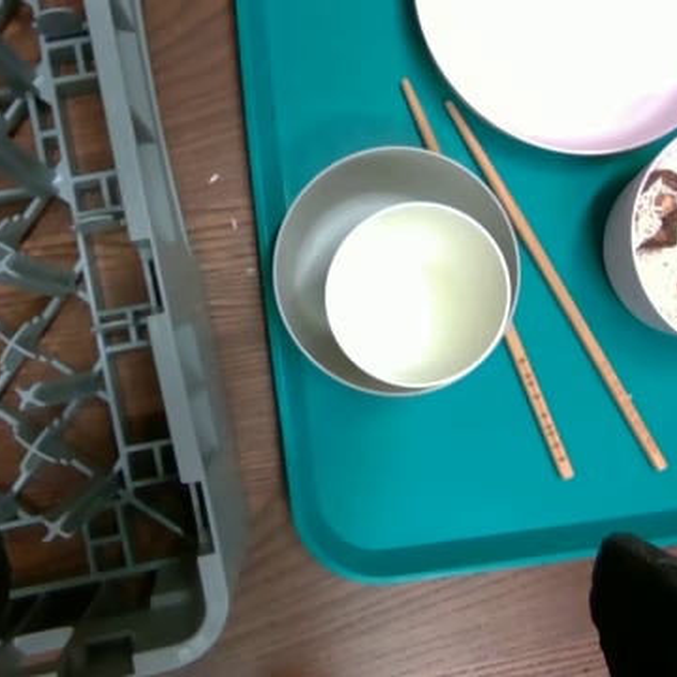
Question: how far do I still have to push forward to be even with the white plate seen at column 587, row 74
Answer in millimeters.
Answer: Roughly 304 millimeters ahead of the tips.

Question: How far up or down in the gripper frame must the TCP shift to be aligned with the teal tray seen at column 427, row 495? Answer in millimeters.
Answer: Go 156 millimeters down.

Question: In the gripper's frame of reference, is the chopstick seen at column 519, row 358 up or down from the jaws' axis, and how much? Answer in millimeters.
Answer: Shift 86 millimeters down.

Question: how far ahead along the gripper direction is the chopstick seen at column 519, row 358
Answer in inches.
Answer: 9.1 inches ahead.

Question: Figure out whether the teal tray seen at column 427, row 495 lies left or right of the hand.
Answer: For the teal tray seen at column 427, row 495, it's right.

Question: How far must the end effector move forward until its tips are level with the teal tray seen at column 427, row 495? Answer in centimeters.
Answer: Still 19.8 centimeters.

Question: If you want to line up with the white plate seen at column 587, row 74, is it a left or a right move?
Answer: Going by the photo, right.

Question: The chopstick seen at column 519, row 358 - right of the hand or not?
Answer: yes

